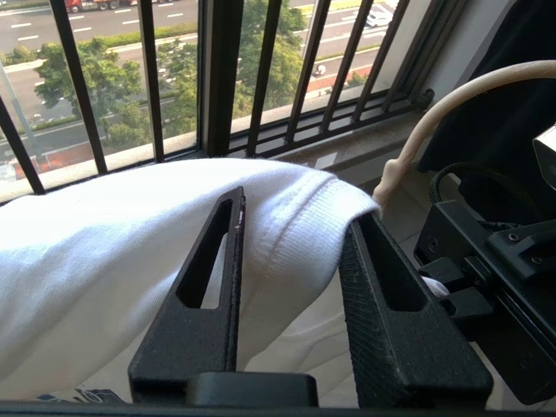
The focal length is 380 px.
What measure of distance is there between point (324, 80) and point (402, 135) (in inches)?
14.21

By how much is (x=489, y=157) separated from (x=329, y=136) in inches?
20.40

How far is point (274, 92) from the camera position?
101.2 centimetres

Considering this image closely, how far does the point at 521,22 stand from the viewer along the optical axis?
55.9 centimetres

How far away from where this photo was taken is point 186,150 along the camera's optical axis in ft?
3.337

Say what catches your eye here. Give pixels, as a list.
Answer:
- collar (291, 220)

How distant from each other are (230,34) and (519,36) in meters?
0.509

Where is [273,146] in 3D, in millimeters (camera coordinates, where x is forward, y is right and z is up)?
(1085, -17, 179)

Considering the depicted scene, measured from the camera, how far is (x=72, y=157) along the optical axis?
0.852 meters

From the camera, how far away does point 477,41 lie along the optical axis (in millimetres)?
1140

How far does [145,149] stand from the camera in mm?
944

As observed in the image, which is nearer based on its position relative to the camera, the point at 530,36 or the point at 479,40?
the point at 530,36

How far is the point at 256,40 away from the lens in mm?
866

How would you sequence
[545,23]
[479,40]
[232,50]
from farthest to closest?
[479,40]
[232,50]
[545,23]

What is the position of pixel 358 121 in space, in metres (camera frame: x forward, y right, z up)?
(1.224, 0.254, 0.279)

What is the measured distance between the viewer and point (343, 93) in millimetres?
1171

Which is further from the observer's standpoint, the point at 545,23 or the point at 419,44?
the point at 419,44

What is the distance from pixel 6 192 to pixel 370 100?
3.537 feet
